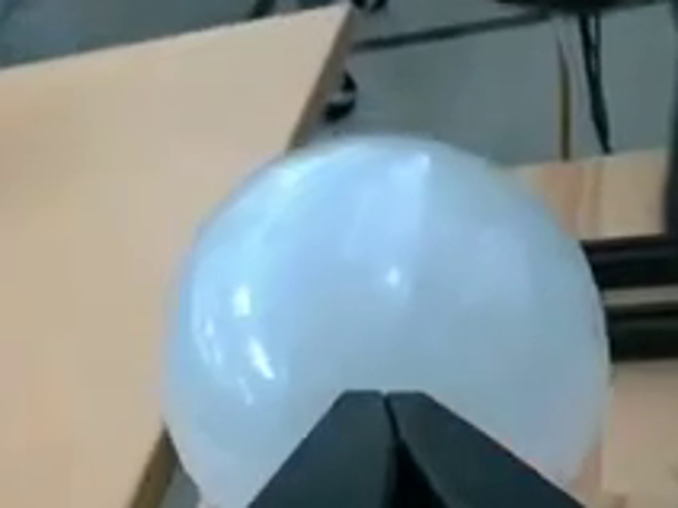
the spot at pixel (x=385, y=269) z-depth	0.13 metres
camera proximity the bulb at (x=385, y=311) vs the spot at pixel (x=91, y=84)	The bulb at (x=385, y=311)
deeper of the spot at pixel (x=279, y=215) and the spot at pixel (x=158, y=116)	The spot at pixel (x=158, y=116)
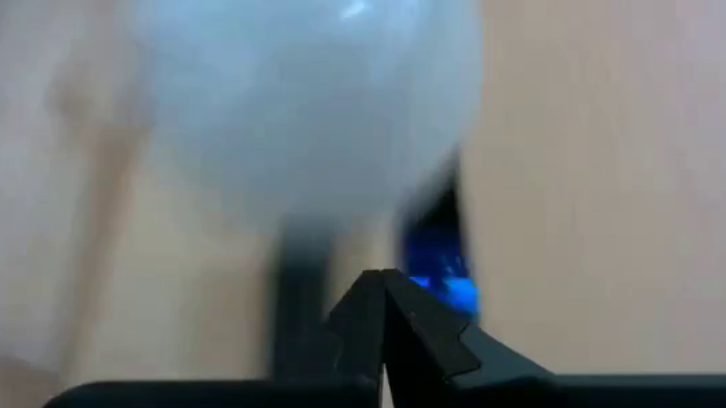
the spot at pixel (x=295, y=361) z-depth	0.06 metres
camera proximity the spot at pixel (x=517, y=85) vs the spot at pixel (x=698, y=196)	The spot at pixel (x=698, y=196)
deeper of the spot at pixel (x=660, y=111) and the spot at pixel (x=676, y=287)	The spot at pixel (x=660, y=111)
